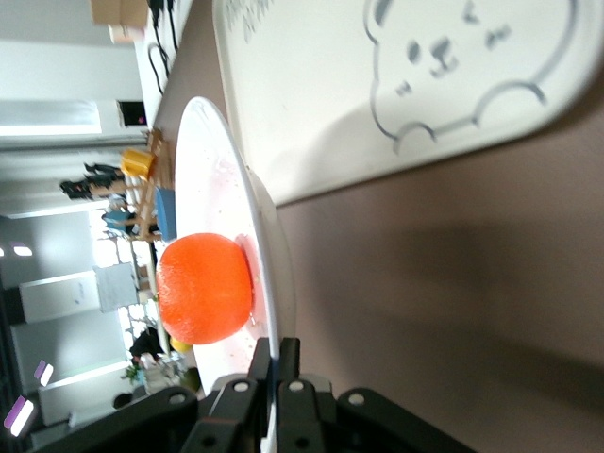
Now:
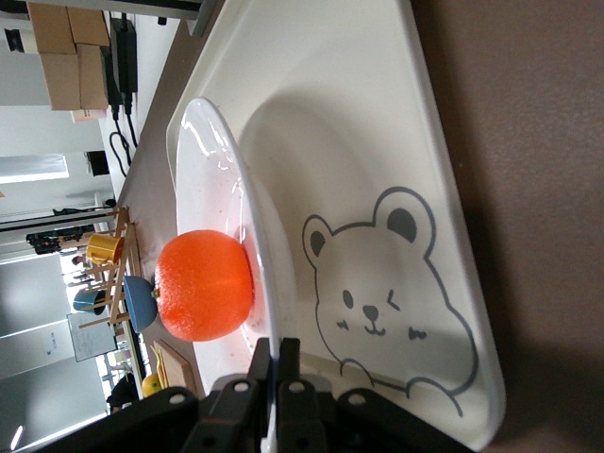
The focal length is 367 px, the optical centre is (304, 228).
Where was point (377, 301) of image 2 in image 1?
[450, 26]
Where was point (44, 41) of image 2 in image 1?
out of view
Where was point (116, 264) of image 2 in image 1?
[149, 182]
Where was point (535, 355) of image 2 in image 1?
out of view
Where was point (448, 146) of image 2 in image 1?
out of view
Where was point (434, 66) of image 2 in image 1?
out of view
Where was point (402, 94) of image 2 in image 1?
out of view
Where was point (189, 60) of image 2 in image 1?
out of view
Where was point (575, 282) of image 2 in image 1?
out of view
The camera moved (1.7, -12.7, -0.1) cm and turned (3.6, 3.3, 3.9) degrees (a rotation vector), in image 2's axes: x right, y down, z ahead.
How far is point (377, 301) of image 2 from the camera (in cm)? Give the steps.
Same point in image 1: (450, 26)
Lens distortion: small
With the camera's turn undone = (450, 26) rotated by (-3.6, -3.3, -3.9) degrees = (409, 50)
Disparity in y = 50 - 301 = -251 px
Pixels from centre = 50 - 228 = -178 px
Depth = (focal length * move down - pixels from centre * move ahead) / disparity = (367 * (-12.7) - (-178) * (-0.1)) / (-251) = (-4660.9 - 17.8) / (-251) = -4678.7 / (-251) = 18.6 cm
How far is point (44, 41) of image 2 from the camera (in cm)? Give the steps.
Same point in image 1: out of view, so can't triangulate
Depth ≈ 77.0 cm
